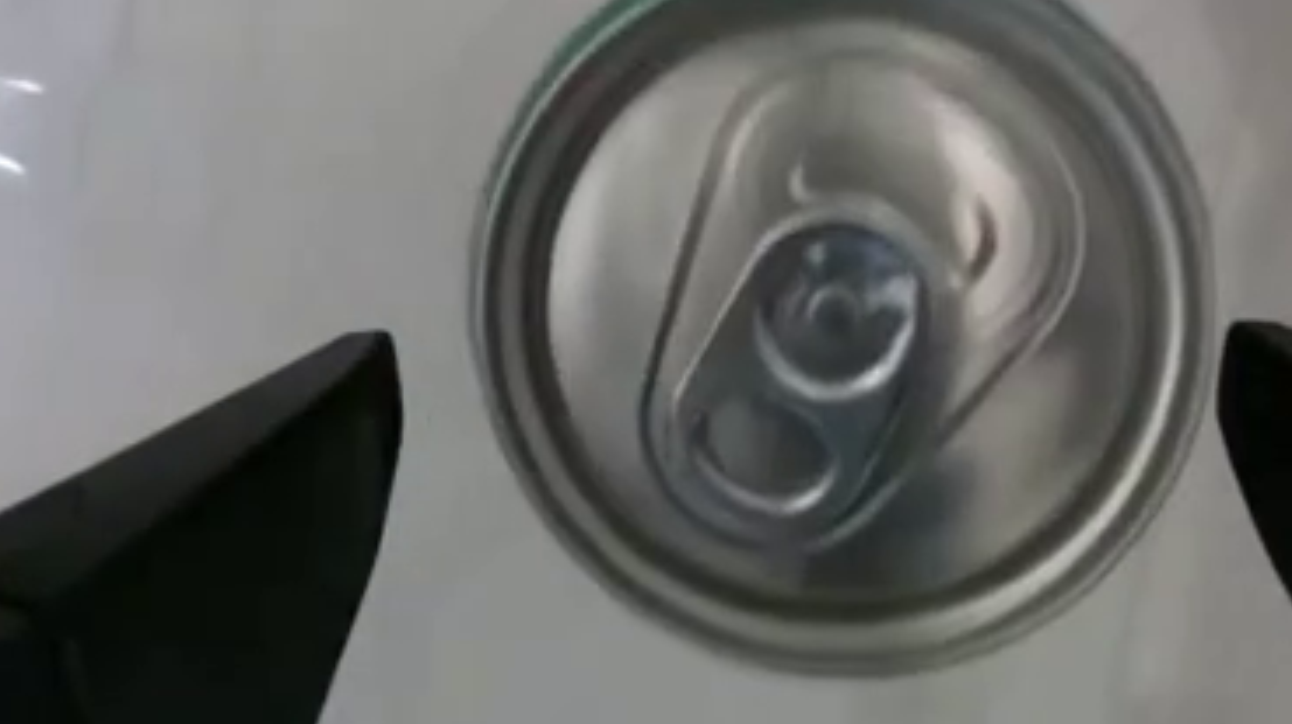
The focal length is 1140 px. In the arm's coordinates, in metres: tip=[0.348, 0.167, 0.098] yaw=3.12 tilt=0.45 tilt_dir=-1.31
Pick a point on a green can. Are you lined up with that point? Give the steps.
Green can: at (842, 292)
Where the gripper would land: (828, 344)
Gap right in the image ~ 0.002 m
Gap up in the image ~ 0.009 m
Image right, in the arm's axes = (cos(yaw), sin(yaw)) = (cos(3.12), sin(3.12)) = (-1.000, 0.022)
Image up, in the arm's axes = (-sin(yaw), cos(yaw)) = (-0.022, -1.000)
Move = gap right * image right + gap up * image up = 0.002 * (-1.000, 0.022) + 0.009 * (-0.022, -1.000) = (-0.002, -0.009) m
Target = tip + move = (0.348, 0.167) + (-0.002, -0.009) = (0.346, 0.158) m
Distance to move = sqrt((-0.002)**2 + (-0.009)**2) = 0.009 m
Lined up (within 0.02 m)? 0.009 < 0.02, so yes
